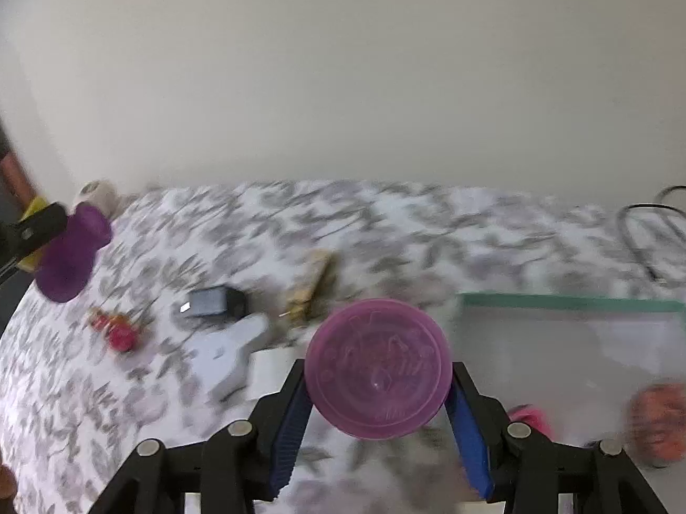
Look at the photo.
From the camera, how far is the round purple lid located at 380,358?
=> 104 millimeters
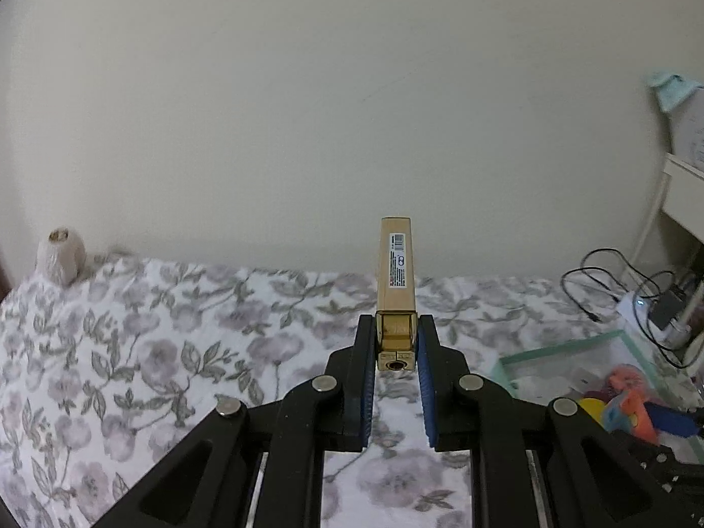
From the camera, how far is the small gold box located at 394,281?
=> 126 millimeters
